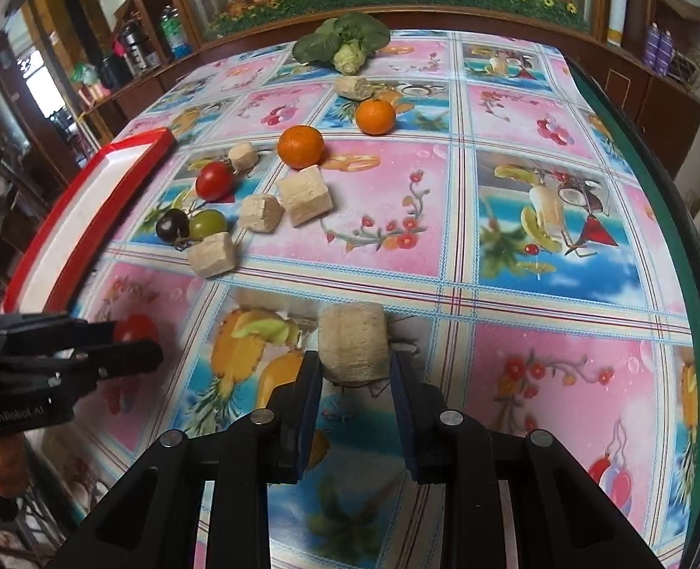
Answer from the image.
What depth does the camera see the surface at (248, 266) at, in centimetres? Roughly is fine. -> 18 cm
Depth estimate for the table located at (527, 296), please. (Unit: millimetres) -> 142 mm
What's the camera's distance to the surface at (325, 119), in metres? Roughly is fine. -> 0.26 m
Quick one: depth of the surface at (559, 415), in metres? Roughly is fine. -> 0.11 m
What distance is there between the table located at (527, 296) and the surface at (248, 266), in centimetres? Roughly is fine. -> 16 cm
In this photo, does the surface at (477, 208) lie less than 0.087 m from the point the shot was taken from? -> No
